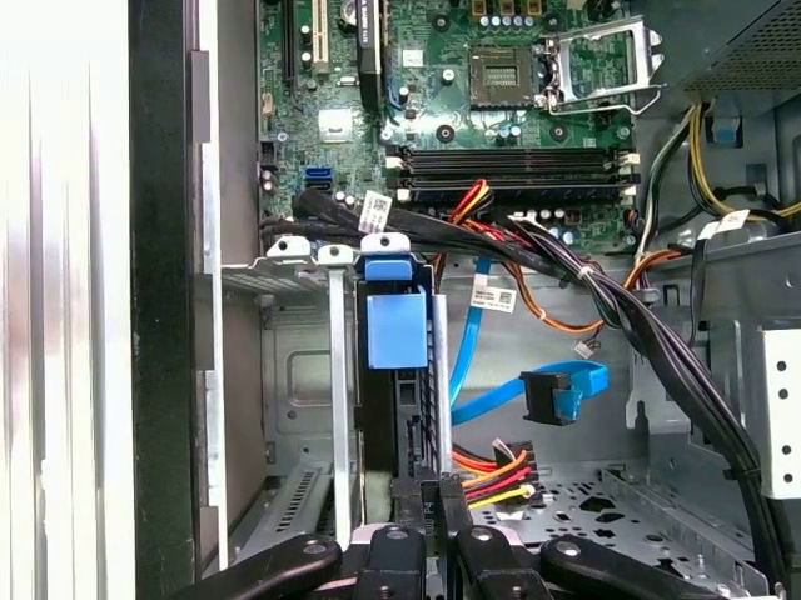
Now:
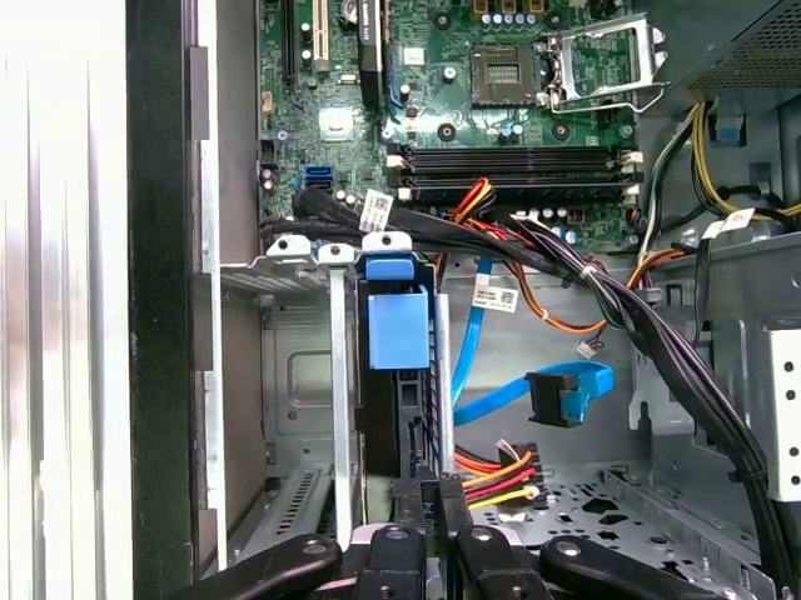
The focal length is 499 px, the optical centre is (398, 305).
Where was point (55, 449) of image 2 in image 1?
[57, 448]
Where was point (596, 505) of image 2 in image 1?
[593, 504]
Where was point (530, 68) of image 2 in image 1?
[528, 70]
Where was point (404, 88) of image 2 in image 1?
[403, 89]
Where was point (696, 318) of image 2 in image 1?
[692, 318]
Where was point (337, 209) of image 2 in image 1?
[336, 210]
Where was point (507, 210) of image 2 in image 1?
[505, 211]
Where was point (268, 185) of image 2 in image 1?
[268, 186]
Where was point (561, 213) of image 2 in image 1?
[558, 214]
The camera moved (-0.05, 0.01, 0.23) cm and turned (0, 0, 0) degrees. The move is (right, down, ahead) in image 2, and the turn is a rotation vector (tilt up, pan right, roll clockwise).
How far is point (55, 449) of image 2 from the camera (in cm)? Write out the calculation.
Match in image 1: (57, 448)
Lens distortion: small
With the camera's turn undone = (57, 448) rotated by (0, 0, 0) degrees = (57, 448)
Disparity in x = 57 - 55 = 2 px, too small to triangulate
Estimated depth ≈ 32.1 cm
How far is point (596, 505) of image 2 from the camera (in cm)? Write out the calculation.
Match in image 1: (593, 504)
Lens distortion: small
With the camera's turn undone = (593, 504) rotated by (0, 0, 0) degrees = (593, 504)
Disparity in x = 593 - 596 = -3 px, too small to triangulate
Estimated depth ≈ 28.3 cm
